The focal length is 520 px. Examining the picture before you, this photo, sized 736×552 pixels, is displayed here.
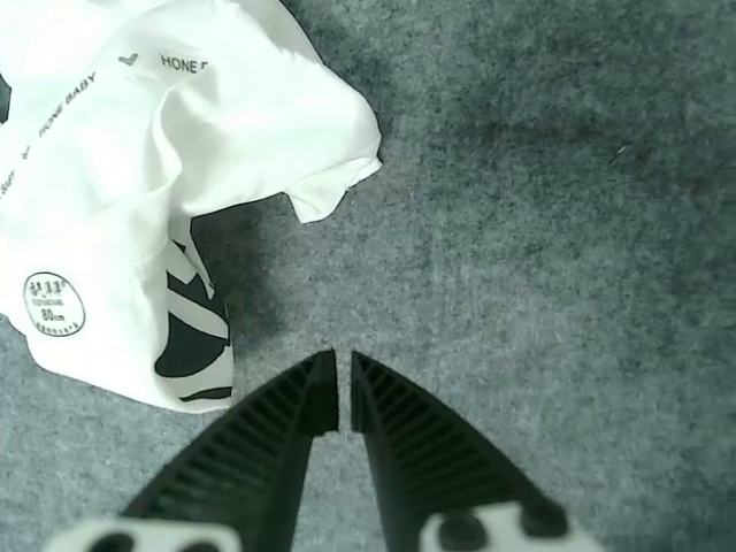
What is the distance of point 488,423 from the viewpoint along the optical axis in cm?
23.1

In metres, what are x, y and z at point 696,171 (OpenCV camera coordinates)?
(0.128, -0.040, 0.201)

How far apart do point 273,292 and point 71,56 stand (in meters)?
0.118

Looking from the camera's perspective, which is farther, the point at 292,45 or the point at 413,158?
the point at 413,158

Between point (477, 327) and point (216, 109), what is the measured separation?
0.440 ft

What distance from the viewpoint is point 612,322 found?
21.7cm

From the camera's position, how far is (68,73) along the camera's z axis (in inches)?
7.41

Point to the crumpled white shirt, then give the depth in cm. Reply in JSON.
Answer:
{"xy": [138, 173], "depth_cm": 15.9}

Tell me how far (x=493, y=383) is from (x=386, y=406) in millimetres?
129

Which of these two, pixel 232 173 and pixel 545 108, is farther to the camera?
pixel 545 108

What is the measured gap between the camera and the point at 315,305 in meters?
0.229

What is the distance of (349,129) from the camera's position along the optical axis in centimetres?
18.2

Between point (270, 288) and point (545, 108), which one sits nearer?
point (545, 108)

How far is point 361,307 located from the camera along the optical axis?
0.745 feet

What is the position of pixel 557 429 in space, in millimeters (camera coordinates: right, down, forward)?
(84, 67, 227)

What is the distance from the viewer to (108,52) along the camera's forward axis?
15.9 centimetres

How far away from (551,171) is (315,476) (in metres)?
0.172

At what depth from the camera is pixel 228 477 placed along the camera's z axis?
0.288ft
